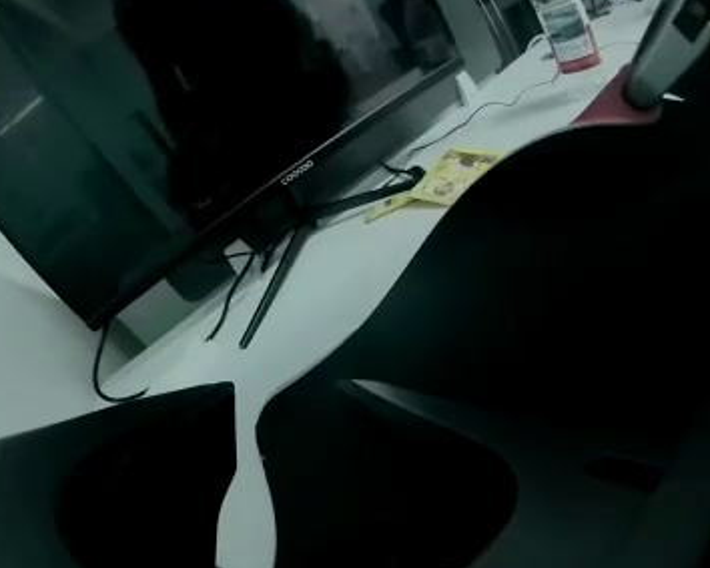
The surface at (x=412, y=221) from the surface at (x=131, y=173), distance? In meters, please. 0.309
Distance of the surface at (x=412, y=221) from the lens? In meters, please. 0.341
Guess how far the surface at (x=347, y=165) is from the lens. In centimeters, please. 48.0
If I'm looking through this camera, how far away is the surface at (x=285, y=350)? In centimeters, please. 28.3
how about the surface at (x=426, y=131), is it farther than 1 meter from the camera no
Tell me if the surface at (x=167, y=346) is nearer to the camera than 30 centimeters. no
